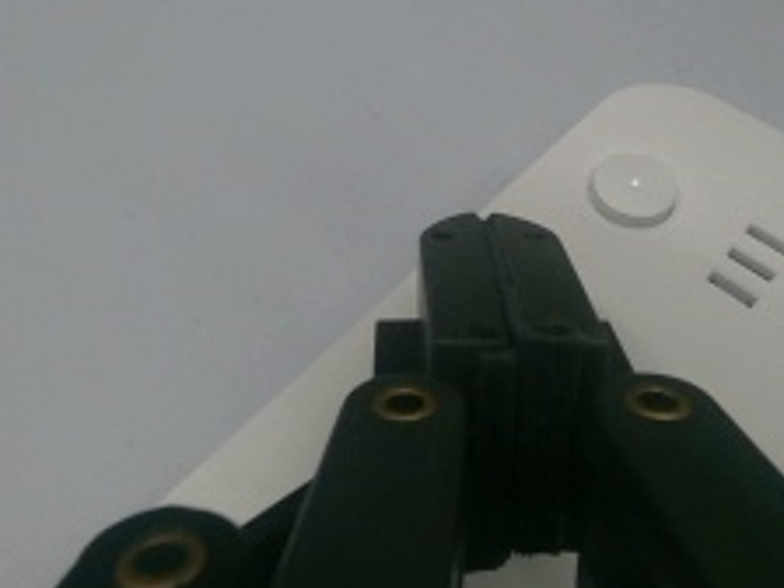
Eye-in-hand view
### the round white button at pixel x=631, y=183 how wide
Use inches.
About 0.6 in, judging by the image.

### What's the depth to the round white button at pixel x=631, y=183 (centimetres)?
Depth: 12.9 cm.

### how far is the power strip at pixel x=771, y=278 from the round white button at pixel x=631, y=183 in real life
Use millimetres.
Approximately 27 mm.

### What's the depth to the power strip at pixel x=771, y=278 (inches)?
4.7 in.

